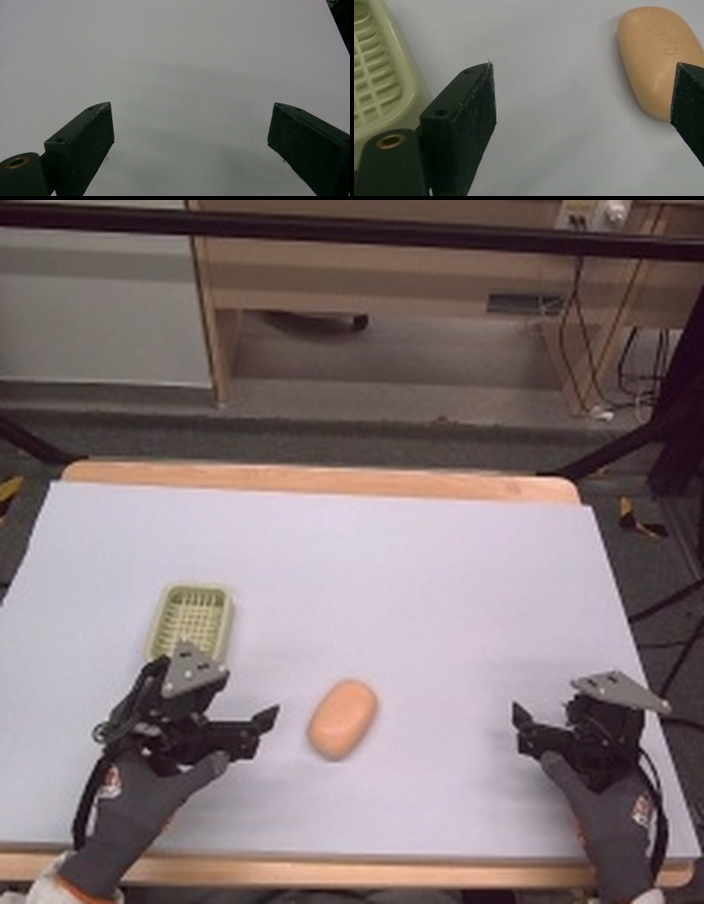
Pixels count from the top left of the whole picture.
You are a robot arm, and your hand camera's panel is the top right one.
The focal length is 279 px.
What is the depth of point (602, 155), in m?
0.163
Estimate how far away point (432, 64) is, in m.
0.189
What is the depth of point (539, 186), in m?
0.151
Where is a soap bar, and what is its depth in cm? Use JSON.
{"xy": [657, 51], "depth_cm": 17.7}
